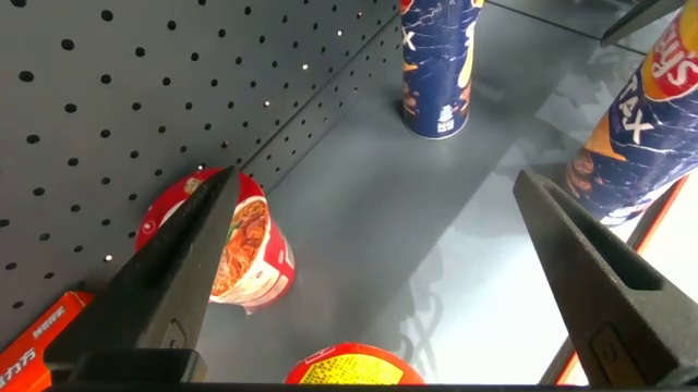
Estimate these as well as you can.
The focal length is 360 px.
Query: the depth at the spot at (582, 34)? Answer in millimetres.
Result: 390
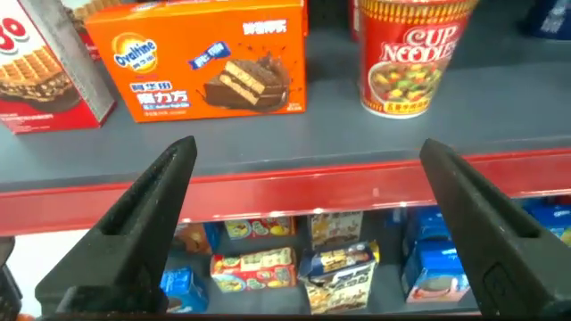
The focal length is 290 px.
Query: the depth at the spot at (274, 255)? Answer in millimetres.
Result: 510
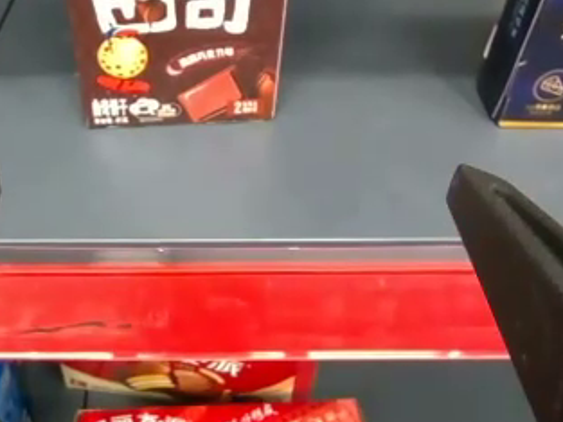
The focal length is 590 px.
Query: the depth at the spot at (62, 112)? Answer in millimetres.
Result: 279
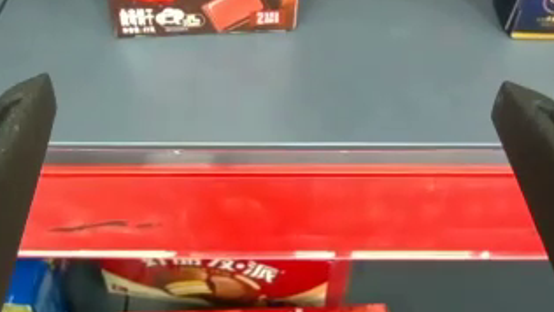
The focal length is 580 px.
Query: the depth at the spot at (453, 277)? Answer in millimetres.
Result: 662
